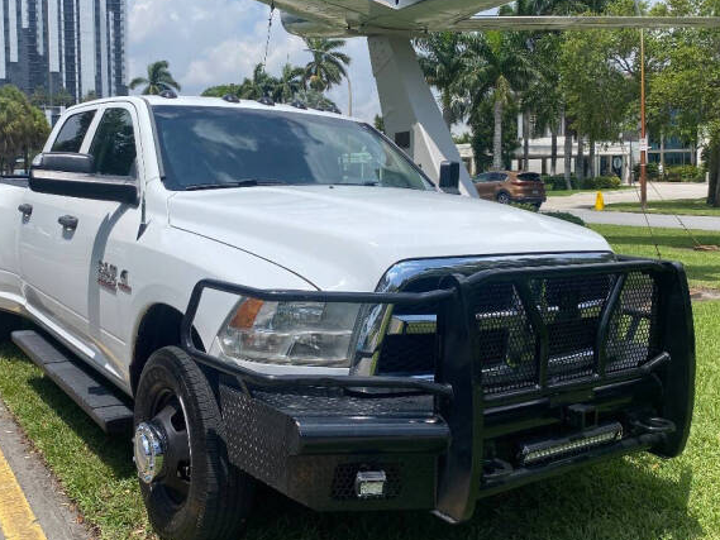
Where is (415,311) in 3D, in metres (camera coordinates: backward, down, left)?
(-2.81, 0.15, -0.20)

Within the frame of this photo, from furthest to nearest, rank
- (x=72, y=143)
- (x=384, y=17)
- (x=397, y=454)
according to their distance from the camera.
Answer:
(x=384, y=17)
(x=72, y=143)
(x=397, y=454)

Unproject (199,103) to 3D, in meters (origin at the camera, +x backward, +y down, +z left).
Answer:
(-4.46, -0.95, 0.92)

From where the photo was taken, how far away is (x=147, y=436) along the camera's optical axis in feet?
10.8

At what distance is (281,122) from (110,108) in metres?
1.06

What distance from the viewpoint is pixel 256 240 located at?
3.14m

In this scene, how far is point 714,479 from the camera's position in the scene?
4.09 m

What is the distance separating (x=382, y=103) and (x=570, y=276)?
10646 millimetres

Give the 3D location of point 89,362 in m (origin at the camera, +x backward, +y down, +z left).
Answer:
(-4.39, 0.51, 1.50)

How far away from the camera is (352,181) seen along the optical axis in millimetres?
4452

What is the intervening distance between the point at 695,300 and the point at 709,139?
25.5 metres

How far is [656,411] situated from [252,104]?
281cm

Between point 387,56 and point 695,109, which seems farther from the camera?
point 695,109

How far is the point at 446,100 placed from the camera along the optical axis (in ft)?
158

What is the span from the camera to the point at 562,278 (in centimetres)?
298

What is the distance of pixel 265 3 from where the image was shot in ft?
40.4

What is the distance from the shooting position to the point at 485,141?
5904 centimetres

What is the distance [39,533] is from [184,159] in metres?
1.88

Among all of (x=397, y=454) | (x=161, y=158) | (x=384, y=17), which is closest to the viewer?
(x=397, y=454)

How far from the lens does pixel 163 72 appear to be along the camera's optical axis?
75.3 m

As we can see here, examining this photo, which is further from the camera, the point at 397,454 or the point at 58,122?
the point at 58,122

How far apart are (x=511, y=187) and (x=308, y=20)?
19921mm

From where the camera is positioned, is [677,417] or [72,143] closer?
[677,417]
